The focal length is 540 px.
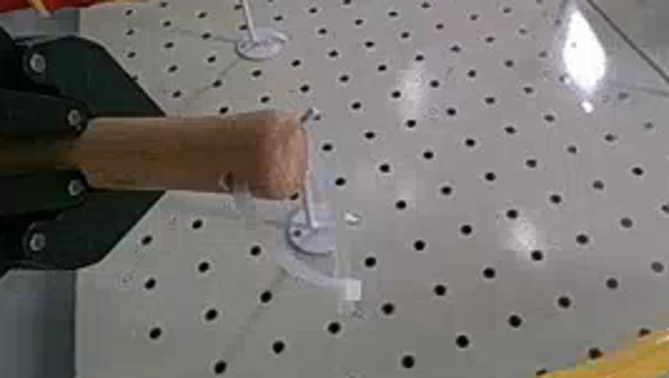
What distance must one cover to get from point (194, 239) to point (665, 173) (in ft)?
0.932

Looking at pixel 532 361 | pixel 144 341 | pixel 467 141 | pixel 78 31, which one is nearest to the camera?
pixel 532 361

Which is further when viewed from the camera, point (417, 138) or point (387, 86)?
point (387, 86)

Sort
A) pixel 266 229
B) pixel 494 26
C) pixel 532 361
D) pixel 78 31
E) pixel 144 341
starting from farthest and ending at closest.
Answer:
pixel 78 31
pixel 494 26
pixel 266 229
pixel 144 341
pixel 532 361

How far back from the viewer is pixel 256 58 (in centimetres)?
40.6

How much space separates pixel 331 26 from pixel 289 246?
0.641 feet

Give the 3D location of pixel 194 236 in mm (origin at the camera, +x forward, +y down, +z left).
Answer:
(323, 27, 80)

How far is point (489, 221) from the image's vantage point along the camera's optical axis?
307 millimetres

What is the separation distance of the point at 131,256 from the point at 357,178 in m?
0.136

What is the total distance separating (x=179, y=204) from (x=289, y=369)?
0.125 metres

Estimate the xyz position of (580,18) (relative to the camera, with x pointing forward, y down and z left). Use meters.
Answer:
(0.402, -0.134, -0.193)

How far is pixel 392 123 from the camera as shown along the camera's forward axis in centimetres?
35.7

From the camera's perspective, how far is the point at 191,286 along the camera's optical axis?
1.001 ft

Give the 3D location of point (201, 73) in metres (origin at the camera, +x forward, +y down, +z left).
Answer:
(0.404, -0.085, 0.096)

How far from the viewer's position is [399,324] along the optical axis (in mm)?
279

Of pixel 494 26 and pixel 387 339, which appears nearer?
pixel 387 339

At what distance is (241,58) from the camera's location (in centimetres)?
40.9

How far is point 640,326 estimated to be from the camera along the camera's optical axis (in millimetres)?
263

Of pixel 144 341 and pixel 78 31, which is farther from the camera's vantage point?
pixel 78 31

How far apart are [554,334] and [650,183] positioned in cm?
11.8

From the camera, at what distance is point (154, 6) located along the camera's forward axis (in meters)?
0.459

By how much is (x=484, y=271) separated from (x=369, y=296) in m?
0.064

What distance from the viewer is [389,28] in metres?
0.413
